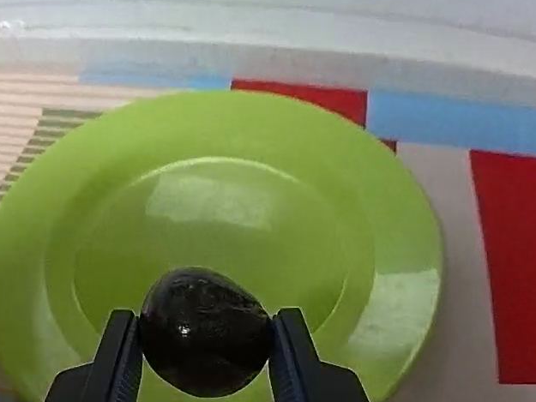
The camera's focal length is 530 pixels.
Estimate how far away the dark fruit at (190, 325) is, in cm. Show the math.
True size ≈ 2.8 cm
Opposite edges: (147, 296), (259, 371)
Apparent size = sqrt((259 - 147)^2 + (371 - 296)^2) = 135 px
Distance from the camera = focal length * true size / apparent size = 530 * 2.8 / 135 = 11.0 cm
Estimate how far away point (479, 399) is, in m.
0.189
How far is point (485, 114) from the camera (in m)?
0.296
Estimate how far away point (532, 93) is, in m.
0.287
